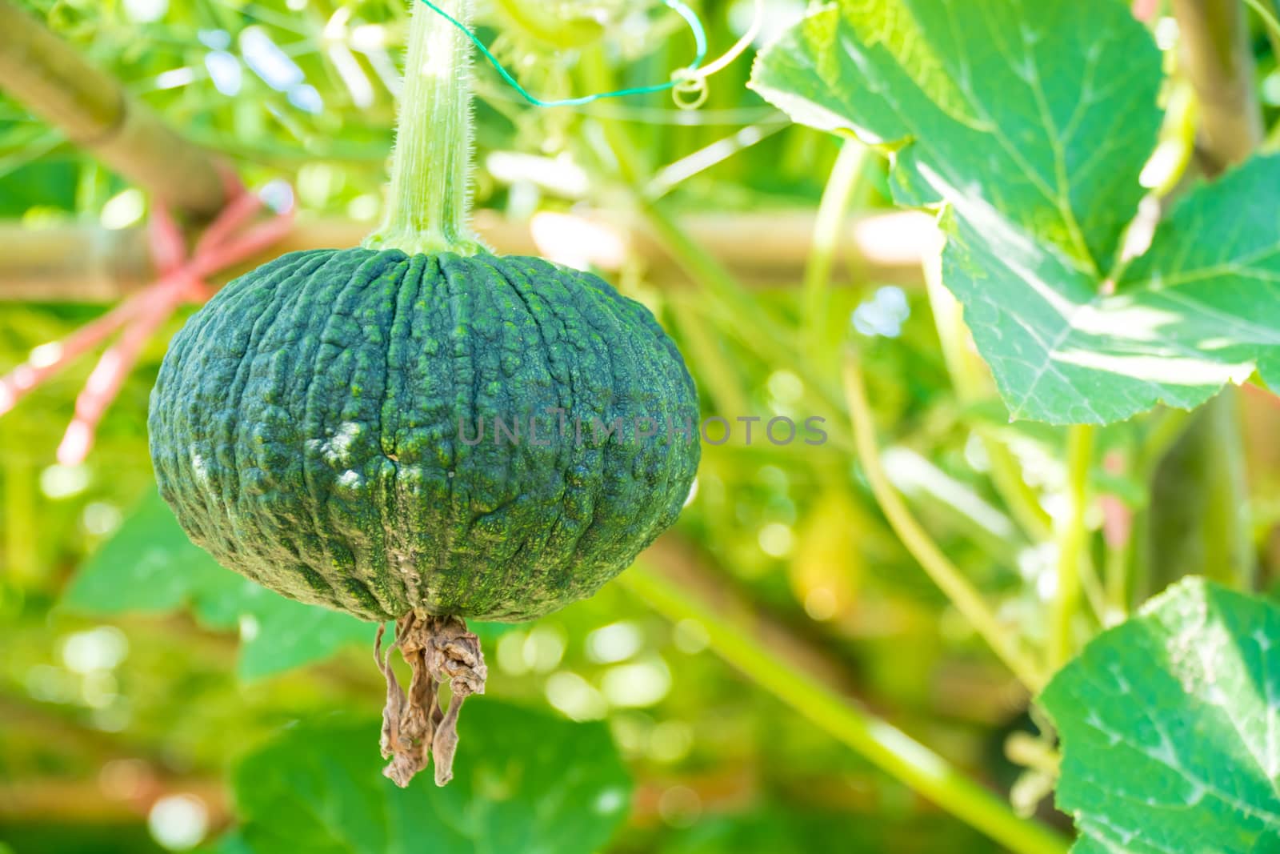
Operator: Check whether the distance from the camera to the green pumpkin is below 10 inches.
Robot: no
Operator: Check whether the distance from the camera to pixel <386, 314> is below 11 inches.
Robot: no
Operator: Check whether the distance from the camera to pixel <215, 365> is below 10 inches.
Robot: no
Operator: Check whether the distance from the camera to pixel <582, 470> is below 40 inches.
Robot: yes
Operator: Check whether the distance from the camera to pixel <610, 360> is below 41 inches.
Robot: yes
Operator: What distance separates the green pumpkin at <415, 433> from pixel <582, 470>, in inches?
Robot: 1.7
